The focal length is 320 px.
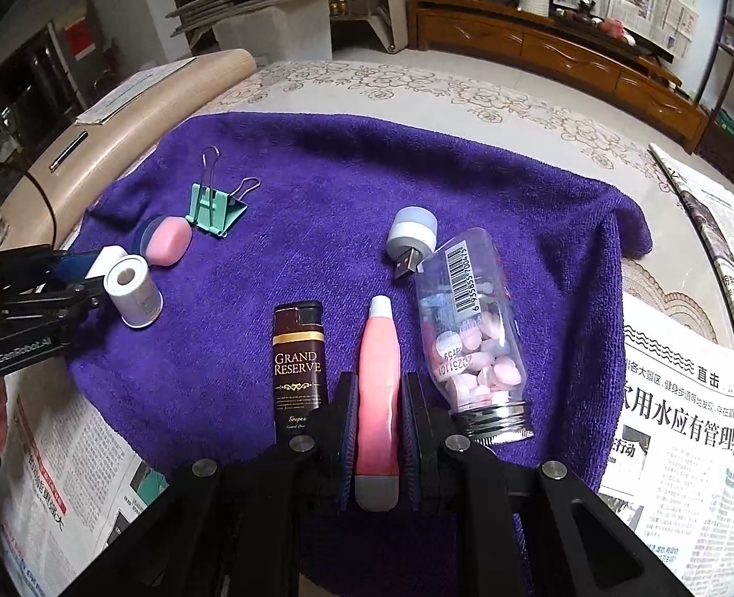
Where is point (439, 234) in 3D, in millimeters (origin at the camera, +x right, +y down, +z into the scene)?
(39, -35, 164)

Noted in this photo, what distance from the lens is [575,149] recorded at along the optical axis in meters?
0.214

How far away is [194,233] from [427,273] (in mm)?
154

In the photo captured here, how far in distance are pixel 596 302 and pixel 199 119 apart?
0.313 meters

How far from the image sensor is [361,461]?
3.96 inches

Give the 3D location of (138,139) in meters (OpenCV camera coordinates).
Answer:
(-0.276, -0.191, 0.271)

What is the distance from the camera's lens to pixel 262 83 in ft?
1.100

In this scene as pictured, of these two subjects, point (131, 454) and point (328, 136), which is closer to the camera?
point (131, 454)

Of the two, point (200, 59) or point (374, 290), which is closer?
point (374, 290)

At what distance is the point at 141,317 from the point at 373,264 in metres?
0.135

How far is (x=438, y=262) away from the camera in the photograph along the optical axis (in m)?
0.124

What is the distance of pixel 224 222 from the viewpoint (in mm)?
175

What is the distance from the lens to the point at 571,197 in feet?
0.462

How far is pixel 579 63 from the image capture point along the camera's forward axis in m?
1.035

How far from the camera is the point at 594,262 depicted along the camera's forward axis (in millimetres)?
124

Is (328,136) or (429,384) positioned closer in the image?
(429,384)

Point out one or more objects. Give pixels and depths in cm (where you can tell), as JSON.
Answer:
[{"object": "pink tube", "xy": [379, 378], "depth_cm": 11.5}, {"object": "brown Grand Reserve box", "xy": [298, 368], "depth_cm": 12.4}, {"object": "towel", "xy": [321, 167], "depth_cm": 20.1}, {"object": "clear candy bottle", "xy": [471, 332]}, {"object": "grey USB light", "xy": [412, 239], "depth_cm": 13.9}]

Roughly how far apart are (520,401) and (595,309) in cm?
6.0
